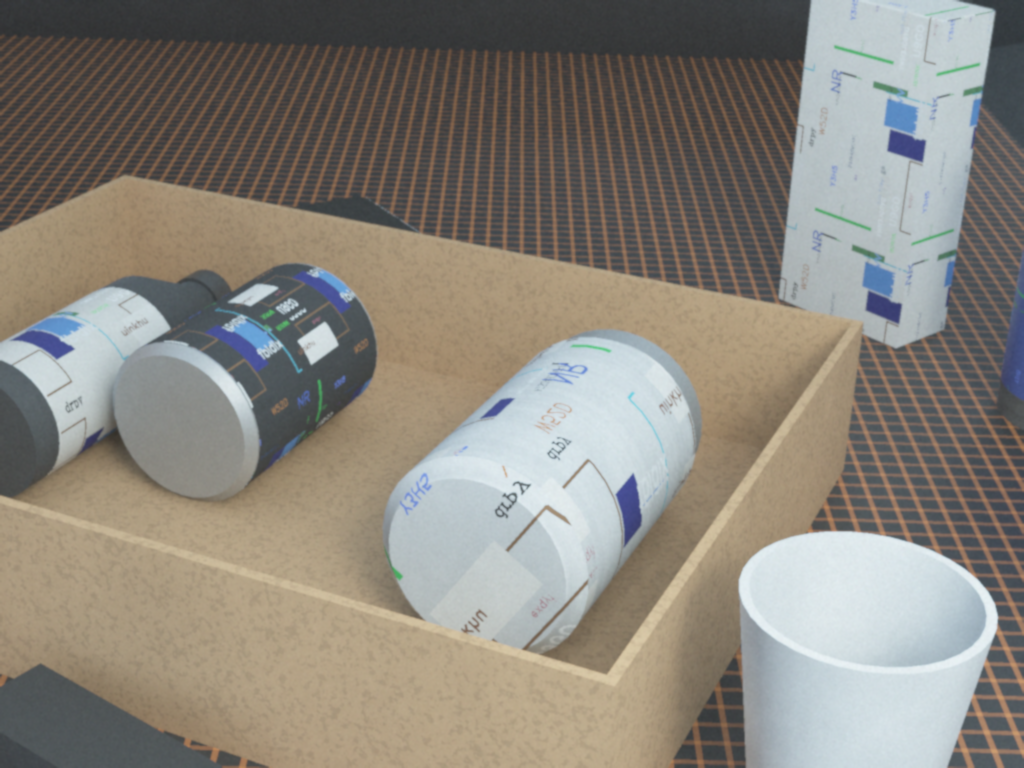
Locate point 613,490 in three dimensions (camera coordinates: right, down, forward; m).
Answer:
(0.037, 0.039, 0.602)

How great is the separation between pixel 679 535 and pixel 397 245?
0.218 meters

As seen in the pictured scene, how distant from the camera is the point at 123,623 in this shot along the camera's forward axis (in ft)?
1.834

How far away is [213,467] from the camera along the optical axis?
690 millimetres

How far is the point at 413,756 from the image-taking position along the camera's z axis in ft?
1.722

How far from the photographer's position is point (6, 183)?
1.075 m

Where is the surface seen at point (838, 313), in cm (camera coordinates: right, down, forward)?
(18.1, -3.9, 90.5)

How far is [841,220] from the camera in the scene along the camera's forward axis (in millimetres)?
886

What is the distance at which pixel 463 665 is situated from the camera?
19.70 inches

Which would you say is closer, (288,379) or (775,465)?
(775,465)

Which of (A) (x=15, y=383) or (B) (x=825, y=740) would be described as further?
(A) (x=15, y=383)

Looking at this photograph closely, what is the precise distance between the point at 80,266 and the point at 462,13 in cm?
64.1

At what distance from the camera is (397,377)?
32.44 inches

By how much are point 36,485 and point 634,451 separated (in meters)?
0.273

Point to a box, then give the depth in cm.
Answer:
[883,161], 85.3 cm

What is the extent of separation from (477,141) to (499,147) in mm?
20

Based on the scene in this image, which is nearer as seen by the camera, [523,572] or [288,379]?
[523,572]

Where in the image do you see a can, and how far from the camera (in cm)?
(244, 381), 67.6 cm

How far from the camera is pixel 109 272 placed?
0.870 metres
